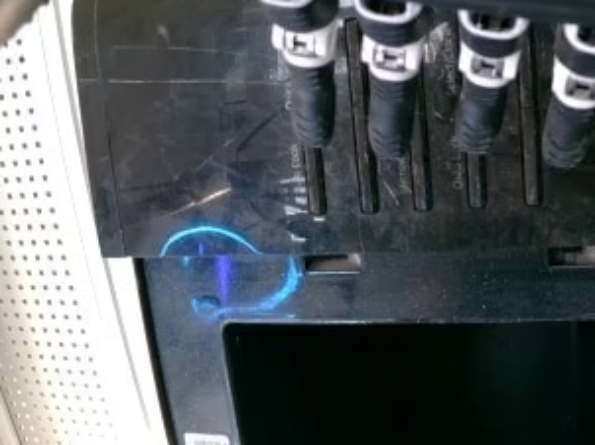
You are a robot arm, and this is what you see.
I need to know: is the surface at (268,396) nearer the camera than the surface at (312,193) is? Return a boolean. false
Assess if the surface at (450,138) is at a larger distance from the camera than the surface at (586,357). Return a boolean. false
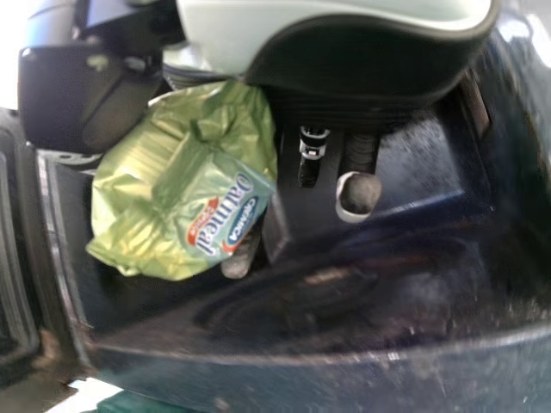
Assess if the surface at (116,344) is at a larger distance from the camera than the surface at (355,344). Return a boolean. true
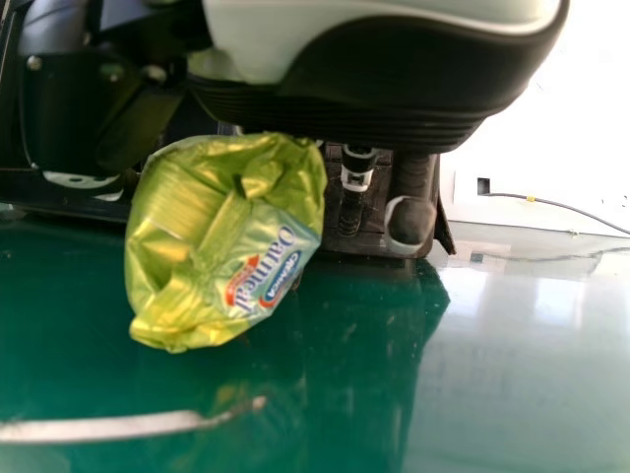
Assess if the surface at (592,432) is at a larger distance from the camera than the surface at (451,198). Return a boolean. false
